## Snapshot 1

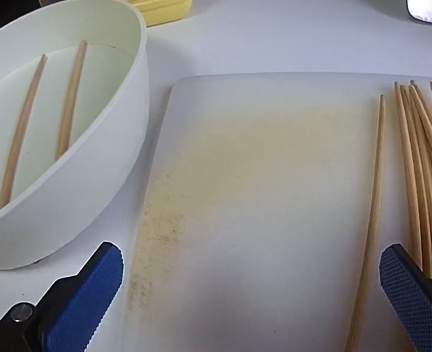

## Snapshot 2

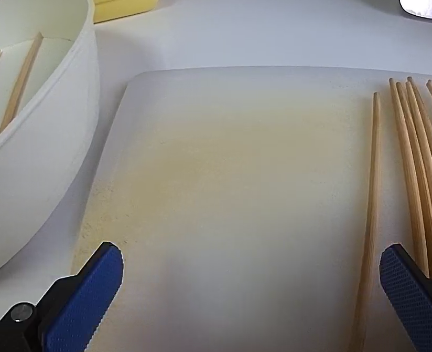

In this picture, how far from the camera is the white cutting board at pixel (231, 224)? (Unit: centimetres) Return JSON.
{"estimate_cm": 16.0}
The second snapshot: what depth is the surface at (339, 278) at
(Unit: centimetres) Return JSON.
{"estimate_cm": 13.7}
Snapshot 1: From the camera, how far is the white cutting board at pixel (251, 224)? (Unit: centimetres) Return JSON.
{"estimate_cm": 19.7}
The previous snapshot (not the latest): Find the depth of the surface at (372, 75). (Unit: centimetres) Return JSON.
{"estimate_cm": 25.8}
